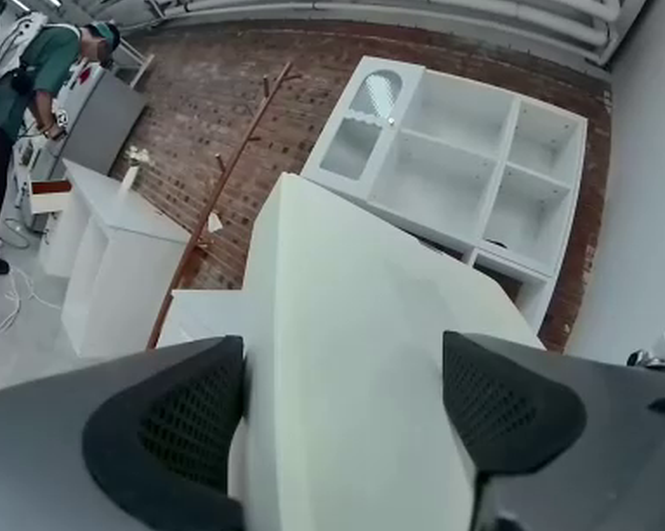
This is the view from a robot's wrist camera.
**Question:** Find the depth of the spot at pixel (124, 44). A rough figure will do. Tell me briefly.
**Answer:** Depth: 1.7 m.

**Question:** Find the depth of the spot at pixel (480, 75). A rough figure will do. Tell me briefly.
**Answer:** Depth: 1.1 m.

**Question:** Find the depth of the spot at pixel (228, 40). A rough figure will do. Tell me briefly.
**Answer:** Depth: 1.7 m.

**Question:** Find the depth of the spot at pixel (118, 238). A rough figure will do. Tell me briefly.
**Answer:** Depth: 1.0 m.

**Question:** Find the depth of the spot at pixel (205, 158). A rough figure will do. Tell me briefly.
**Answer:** Depth: 1.6 m.

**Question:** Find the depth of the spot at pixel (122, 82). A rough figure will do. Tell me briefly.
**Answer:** Depth: 1.6 m.

